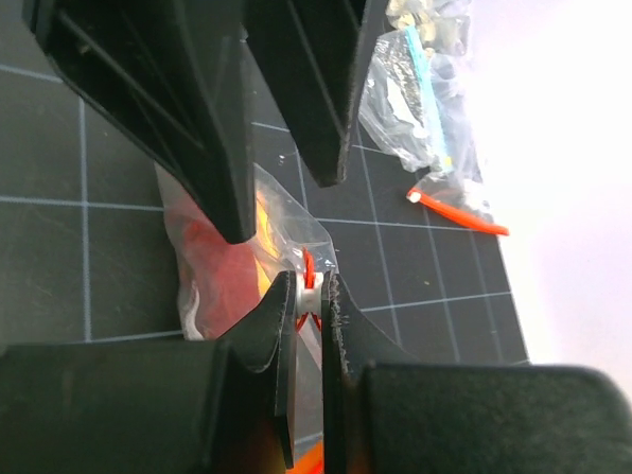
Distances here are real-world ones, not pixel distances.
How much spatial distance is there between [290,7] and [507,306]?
2.105 ft

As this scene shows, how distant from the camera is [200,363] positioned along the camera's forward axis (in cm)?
3.7

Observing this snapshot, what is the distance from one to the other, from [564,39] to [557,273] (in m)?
0.371

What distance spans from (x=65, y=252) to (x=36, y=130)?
9.6 cm

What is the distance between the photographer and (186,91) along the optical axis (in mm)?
100

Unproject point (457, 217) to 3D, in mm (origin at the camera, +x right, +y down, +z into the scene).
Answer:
(211, -29, 618)

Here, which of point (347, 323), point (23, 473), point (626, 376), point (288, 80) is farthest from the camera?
point (626, 376)

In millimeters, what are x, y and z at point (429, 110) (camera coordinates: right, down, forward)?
(170, -188, 615)

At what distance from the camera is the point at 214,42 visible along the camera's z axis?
0.088 metres

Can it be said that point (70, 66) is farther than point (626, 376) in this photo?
No

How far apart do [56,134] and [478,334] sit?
55.5 centimetres

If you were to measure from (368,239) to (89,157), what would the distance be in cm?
30.6

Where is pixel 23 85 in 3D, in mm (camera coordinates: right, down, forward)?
(-222, -115, 312)

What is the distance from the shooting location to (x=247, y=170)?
4.66 inches

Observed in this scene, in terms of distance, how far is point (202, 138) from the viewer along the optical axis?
0.112m

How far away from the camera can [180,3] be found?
0.255 feet

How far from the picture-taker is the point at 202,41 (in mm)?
85

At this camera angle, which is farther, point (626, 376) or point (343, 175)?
point (626, 376)

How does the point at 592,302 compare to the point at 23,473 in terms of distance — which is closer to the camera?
the point at 23,473

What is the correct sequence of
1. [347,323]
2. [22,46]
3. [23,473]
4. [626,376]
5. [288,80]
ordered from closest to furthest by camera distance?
[23,473] < [347,323] < [288,80] < [22,46] < [626,376]

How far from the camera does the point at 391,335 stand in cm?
48.2

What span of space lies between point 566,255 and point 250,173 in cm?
66.5

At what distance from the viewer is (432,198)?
0.578 meters
